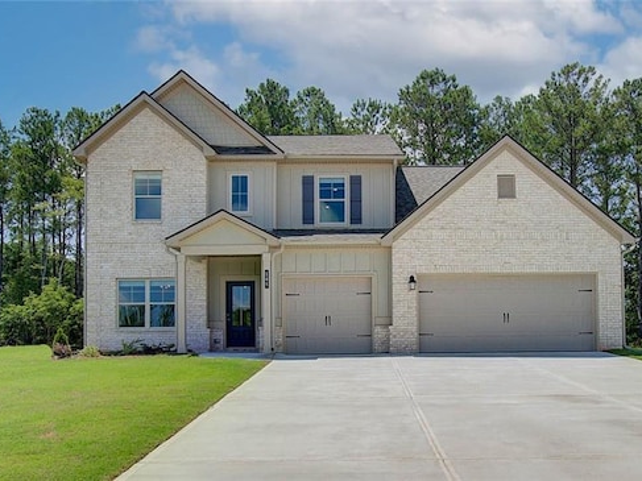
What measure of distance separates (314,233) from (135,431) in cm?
1413

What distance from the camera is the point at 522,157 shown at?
22580 millimetres

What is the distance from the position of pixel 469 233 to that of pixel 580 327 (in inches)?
170

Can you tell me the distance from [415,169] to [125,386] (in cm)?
1608

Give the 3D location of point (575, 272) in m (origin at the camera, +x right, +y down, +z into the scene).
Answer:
(7.44, 0.93, 22.48)

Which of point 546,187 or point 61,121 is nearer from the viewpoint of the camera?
point 546,187

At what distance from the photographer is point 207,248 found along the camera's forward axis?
874 inches

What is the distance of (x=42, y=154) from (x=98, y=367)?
83.3 ft

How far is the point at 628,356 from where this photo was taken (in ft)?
68.2

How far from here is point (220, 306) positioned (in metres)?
24.1

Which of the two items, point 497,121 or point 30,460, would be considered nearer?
point 30,460

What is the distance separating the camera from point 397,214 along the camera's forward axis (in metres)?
25.1

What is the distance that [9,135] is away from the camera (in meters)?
41.8

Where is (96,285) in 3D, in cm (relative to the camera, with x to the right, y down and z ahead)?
(-683, 137, 2397)

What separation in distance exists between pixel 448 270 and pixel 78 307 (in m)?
16.4

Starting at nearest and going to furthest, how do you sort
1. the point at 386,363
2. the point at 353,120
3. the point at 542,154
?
the point at 386,363
the point at 542,154
the point at 353,120

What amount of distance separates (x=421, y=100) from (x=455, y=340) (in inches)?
886

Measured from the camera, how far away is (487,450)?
9184mm

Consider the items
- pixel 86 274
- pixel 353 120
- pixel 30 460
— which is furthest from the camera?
pixel 353 120

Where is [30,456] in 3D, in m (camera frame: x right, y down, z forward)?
(-3.22, 2.40, 8.75)

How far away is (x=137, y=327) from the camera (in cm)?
2386

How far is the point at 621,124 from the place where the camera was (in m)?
36.5

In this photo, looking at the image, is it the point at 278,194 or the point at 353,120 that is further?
the point at 353,120
